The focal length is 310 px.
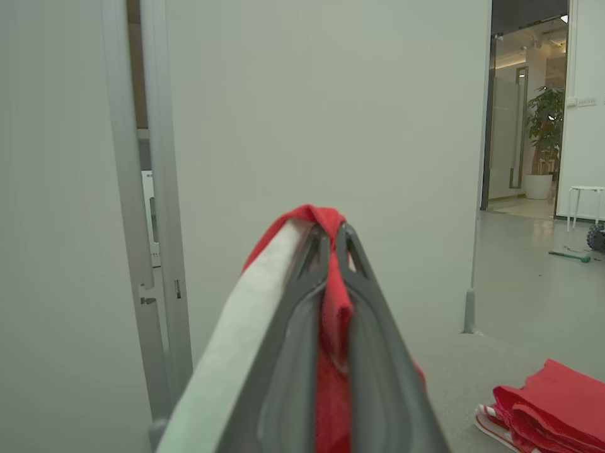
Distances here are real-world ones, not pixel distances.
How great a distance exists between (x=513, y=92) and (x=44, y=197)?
5.012 m

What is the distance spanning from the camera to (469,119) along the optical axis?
932mm

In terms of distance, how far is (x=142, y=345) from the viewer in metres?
0.560

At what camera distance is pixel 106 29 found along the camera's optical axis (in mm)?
455

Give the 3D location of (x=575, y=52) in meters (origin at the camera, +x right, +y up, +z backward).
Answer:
(2.863, 1.832, -2.859)

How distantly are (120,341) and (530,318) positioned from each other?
1.740 m

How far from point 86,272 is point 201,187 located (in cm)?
22.3

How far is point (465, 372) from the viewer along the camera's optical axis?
478 mm

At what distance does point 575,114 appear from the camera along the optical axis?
115.18 inches

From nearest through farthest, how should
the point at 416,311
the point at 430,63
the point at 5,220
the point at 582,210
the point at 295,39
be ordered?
the point at 5,220 → the point at 295,39 → the point at 430,63 → the point at 416,311 → the point at 582,210

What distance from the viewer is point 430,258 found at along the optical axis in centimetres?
93.3

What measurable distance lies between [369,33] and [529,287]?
6.069 feet

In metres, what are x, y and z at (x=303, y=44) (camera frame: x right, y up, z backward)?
(0.004, 0.375, -0.613)

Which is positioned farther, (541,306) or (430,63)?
(541,306)

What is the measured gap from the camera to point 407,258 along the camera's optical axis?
879mm

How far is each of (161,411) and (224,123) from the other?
55.3 cm

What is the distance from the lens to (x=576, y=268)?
1979 mm

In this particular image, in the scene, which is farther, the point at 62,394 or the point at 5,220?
the point at 62,394

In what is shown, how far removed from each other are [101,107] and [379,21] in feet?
2.039

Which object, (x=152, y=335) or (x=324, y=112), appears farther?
(x=324, y=112)

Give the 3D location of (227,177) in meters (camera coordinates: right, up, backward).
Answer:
(-0.137, 0.094, -0.581)

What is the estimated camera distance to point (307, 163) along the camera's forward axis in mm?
663

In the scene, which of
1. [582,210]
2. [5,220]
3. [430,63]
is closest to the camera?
[5,220]
